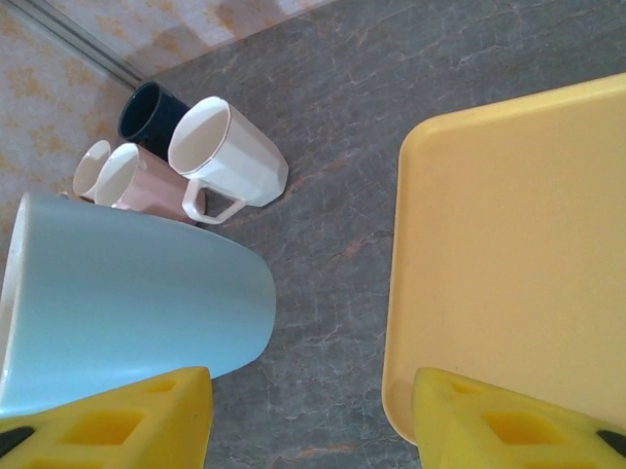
(1) Which of these is closer to the viewer: pixel (158, 125) or the white faceted mug at (231, 156)?
Solution: the white faceted mug at (231, 156)
(2) I need the actual distance from pixel (53, 435) to the white faceted mug at (231, 156), not the on-screen one. Report lengths in cm.
Solution: 32.9 centimetres
(3) From where this photo was taken, how far away is pixel (53, 435) (cm)?
Solution: 6.1 centimetres
(4) Give me the difference in range between pixel (534, 185) and pixel (87, 368), the first being farther. Report lengths in cm.
Solution: 17.0 centimetres
(5) How far apart are pixel (87, 368) and pixel (158, 125) in real space, point to point (cm)?
Solution: 44.8 centimetres
(6) what is distance of pixel (293, 109) to the camera
Report lengths in cm.
Solution: 49.5 centimetres
(7) i need the depth for pixel (550, 362)
Report lengths in cm.
Solution: 26.0 centimetres
